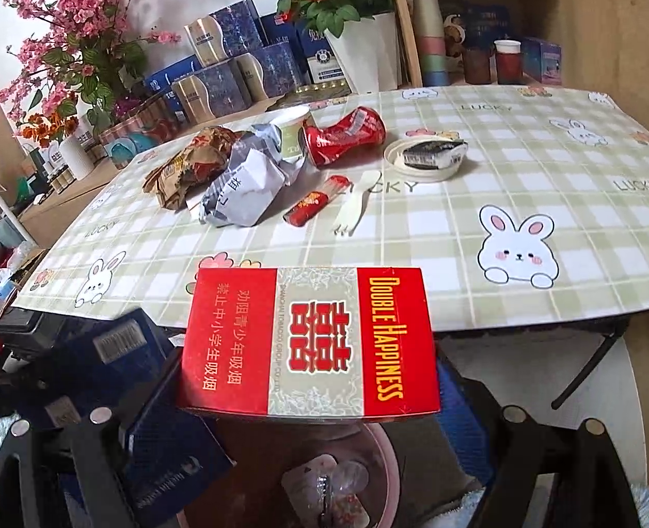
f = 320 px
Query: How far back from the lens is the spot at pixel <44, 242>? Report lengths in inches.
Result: Its depth is about 47.5 inches.
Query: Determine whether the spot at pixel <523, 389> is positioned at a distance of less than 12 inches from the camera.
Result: no
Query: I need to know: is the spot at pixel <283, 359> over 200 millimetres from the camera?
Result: no
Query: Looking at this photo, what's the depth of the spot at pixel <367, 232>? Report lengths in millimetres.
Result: Its depth is about 284 millimetres.
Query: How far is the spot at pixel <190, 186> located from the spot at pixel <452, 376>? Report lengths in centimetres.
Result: Just about 40.0 centimetres.
